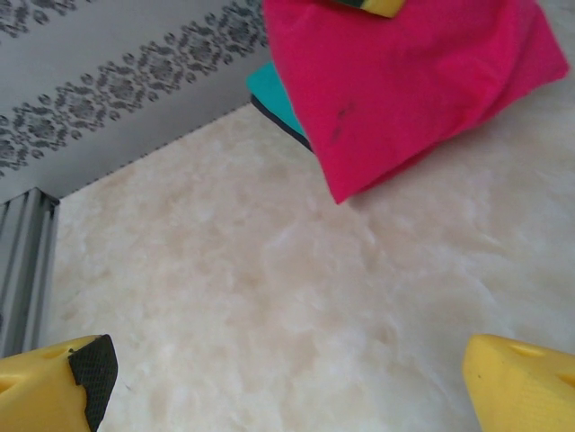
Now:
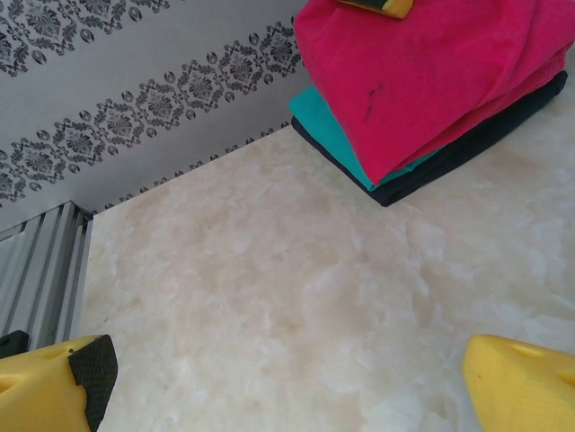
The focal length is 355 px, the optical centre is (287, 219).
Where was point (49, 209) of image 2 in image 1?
[14, 196]
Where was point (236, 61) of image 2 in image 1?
[195, 42]
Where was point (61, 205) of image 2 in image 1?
[26, 192]
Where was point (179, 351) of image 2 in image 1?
[148, 313]
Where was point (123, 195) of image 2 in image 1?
[89, 180]
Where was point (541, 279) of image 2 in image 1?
[471, 222]
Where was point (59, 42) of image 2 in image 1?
[12, 24]
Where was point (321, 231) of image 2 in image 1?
[279, 196]
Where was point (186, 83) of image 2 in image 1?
[146, 64]
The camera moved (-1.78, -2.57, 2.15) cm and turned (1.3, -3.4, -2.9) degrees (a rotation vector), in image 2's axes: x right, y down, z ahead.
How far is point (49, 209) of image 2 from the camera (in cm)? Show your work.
Same point in image 1: (14, 196)
Lens distortion: small
With the camera's turn undone = (14, 196) rotated by (-1.3, 3.4, 2.9) degrees = (48, 192)
Parallax in y = 192 - 209 = -17 px
Pixels from centre = 192 - 219 = -27 px
Depth = (focal length * move down - pixels from centre * move ahead) / parallax = (355 * (-2.57) - (-27) * 2.15) / (-17) = (-912.35 - (-58.05)) / (-17) = -854.3 / (-17) = 50.3 cm
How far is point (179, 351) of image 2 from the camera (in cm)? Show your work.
Same point in image 1: (148, 313)
Lens distortion: small
With the camera's turn undone = (148, 313) rotated by (-1.3, 3.4, 2.9) degrees = (166, 313)
Parallax in y = 313 - 351 = -38 px
Pixels from centre = 313 - 219 = 94 px
Depth = (focal length * move down - pixels from centre * move ahead) / parallax = (355 * (-2.57) - 94 * 2.15) / (-38) = (-912.35 - 202.1) / (-38) = -1114.45 / (-38) = 29.3 cm
